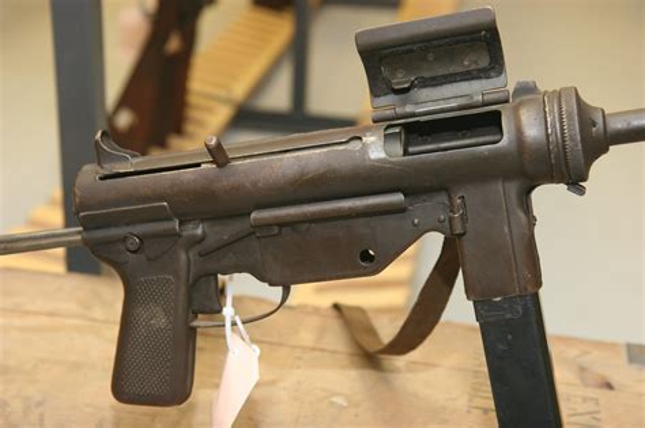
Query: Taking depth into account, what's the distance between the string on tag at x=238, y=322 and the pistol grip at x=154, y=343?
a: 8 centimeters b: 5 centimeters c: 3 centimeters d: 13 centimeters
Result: b
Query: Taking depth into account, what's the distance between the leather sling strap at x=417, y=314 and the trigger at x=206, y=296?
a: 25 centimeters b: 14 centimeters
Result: b
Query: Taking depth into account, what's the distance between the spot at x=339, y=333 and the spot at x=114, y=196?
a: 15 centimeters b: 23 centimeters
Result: b
